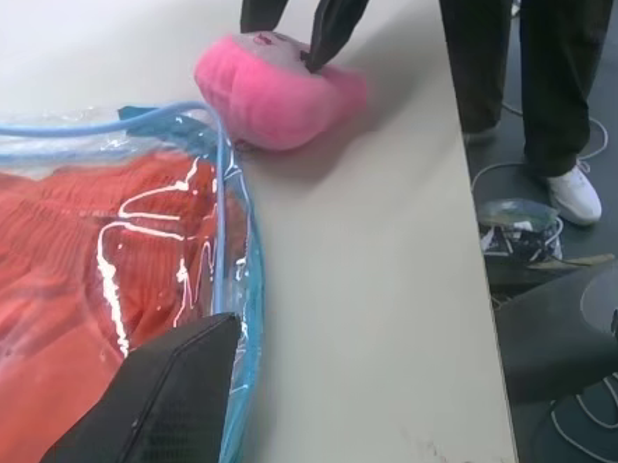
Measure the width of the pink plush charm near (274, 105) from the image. about 79 millimetres
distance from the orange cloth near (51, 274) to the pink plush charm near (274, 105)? about 139 millimetres
